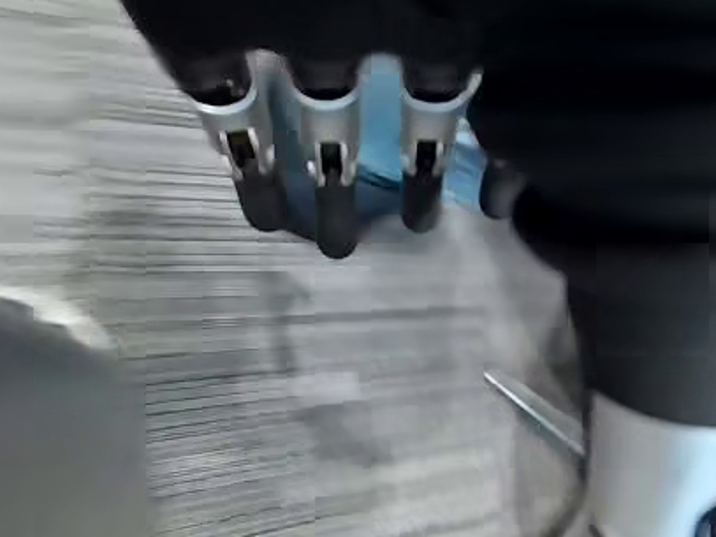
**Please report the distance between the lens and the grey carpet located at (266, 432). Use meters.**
The depth is 0.581m.

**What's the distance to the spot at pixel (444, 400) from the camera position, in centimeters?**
That's 67.3cm.

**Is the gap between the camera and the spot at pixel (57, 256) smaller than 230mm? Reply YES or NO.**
NO

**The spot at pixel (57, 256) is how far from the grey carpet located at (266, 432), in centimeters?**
~27.0cm

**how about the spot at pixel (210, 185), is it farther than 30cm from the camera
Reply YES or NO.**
YES

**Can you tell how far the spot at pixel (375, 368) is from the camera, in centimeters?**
64.6cm or so.

